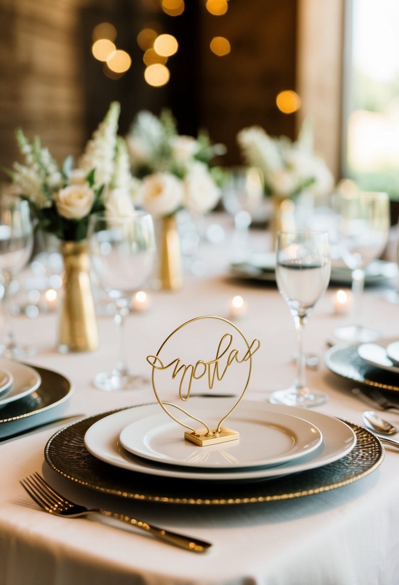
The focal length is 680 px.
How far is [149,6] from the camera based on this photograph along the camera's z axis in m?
5.36

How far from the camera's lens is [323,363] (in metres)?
1.26

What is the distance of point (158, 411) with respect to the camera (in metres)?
0.89

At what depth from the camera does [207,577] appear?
0.57m

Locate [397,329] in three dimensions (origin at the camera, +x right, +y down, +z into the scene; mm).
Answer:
(443, 84, 1529)

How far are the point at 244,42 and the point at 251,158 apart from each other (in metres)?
3.37

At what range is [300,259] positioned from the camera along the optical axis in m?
1.01

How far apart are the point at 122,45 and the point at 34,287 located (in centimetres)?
372

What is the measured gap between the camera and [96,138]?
1412 mm

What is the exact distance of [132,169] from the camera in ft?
8.04

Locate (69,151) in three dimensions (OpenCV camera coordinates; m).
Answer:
(-0.92, -0.99, 4.80)

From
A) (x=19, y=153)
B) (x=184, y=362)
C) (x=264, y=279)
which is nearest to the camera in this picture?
(x=184, y=362)

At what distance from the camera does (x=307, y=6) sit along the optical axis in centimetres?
499

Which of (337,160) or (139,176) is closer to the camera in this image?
(139,176)

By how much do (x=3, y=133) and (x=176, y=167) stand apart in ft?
7.95

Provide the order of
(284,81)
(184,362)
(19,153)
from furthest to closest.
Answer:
(284,81) → (19,153) → (184,362)

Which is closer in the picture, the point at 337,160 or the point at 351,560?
the point at 351,560

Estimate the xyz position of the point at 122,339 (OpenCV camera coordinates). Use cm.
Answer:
(-13, 8, 119)

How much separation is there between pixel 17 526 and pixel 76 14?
4705 mm

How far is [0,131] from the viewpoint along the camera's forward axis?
13.6 ft

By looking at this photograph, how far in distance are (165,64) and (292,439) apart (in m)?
5.32

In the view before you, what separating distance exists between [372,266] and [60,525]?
1.62 m

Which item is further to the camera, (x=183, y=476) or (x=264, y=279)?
(x=264, y=279)
